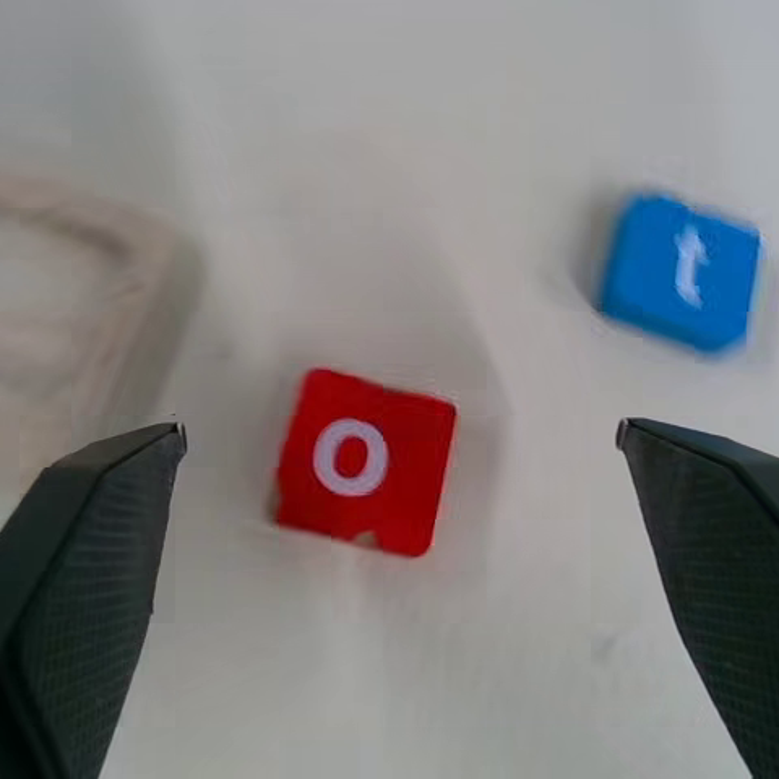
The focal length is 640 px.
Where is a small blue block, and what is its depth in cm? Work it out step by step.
Position in the image: (684, 266)
Opposite edges: (612, 249), (750, 297)
Span in the image = sqrt((750 - 612)^2 + (297 - 249)^2) = 146 px
True span: about 3.2 cm
Depth = focal length * true span / span in the image = 640 * 3.2 / 146 = 14.0 cm
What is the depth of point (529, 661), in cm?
12.7
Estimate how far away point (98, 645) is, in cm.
7.1
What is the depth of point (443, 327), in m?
0.143
